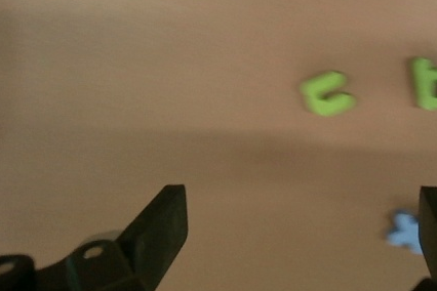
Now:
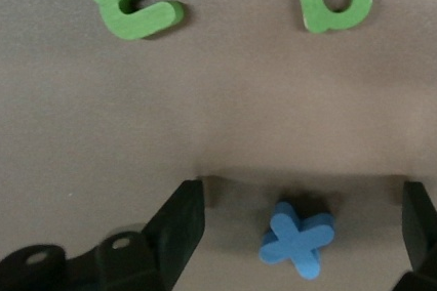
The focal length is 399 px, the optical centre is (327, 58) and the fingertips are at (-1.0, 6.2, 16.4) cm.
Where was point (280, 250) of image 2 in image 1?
[400, 237]
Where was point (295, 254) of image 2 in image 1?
[411, 240]
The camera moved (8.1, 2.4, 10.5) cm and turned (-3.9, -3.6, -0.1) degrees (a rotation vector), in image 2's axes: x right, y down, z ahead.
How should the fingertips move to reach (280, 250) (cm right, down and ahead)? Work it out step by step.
Same point in image 1: (400, 237)
Lens distortion: small
Without the rotation = (400, 237) rotated by (3.9, 3.6, 0.1) degrees = (424, 208)
Parallax in x = 424 − 280 = 144 px
Pixels from centre = 424 − 327 = 97 px
Depth = (focal length × move right − pixels from centre × move ahead) / parallax = (399 × 8.1 − 97 × 10.5) / 144 = (3231.9 − 1018.5) / 144 = 2213.4 / 144 = 15.4 cm
Right of the camera = (x − centre x) × depth / focal length = (280 − 327) × 15.4 / 399 = -1.8 cm
Down from the camera = (y − centre y) × depth / focal length = (250 − 58) × 15.4 / 399 = 7.4 cm
Offset = (right, down, depth) − fingertips = (-1.8, 7.4, 15.4) − (-1.0, 6.2, 16.4) = (-0.8, 1.2, -1.0) cm
Would closing now pinch that exact spot? maybe
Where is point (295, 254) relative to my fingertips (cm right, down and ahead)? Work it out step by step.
Same point in image 1: (411, 240)
Lens distortion: small
Without the rotation = (411, 240) rotated by (3.9, 3.6, 0.1) degrees = (435, 211)
Parallax in x = 435 − 295 = 140 px
Pixels from centre = 435 − 327 = 108 px
Depth = (focal length × move right − pixels from centre × move ahead) / parallax = (399 × 8.1 − 108 × 10.5) / 140 = (3231.9 − 1134) / 140 = 2097.9 / 140 = 15.0 cm
Right of the camera = (x − centre x) × depth / focal length = (295 − 327) × 15.0 / 399 = -1.2 cm
Down from the camera = (y − centre y) × depth / focal length = (254 − 58) × 15.0 / 399 = 7.4 cm
Offset = (right, down, depth) − fingertips = (-1.2, 7.4, 15.0) − (-1.0, 6.2, 16.4) = (-0.2, 1.2, -1.4) cm
Would closing now pinch that exact spot? maybe
